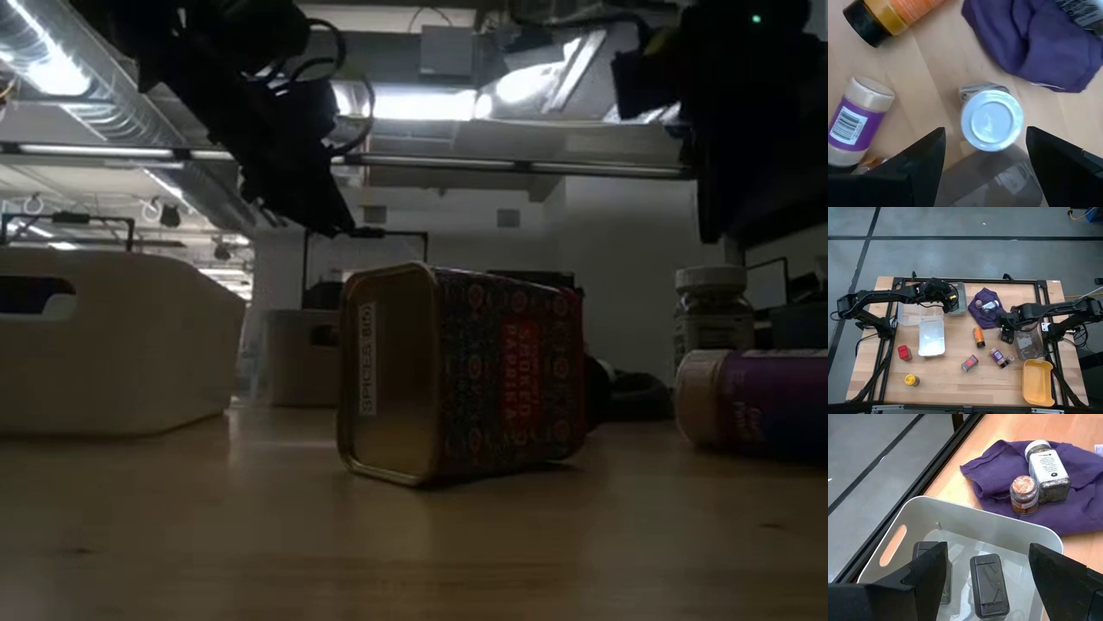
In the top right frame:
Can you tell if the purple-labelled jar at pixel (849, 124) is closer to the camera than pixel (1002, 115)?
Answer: no
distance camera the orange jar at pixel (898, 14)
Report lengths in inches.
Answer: 7.0 in.
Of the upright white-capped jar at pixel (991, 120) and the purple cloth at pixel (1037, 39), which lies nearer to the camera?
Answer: The upright white-capped jar is closer to the camera.
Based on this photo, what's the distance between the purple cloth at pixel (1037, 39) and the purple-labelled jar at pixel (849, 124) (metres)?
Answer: Roughly 0.219 m.
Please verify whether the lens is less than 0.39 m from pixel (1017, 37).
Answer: yes
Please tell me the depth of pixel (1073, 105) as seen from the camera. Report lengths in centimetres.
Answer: Pixel (1073, 105) sits about 24.2 cm away.
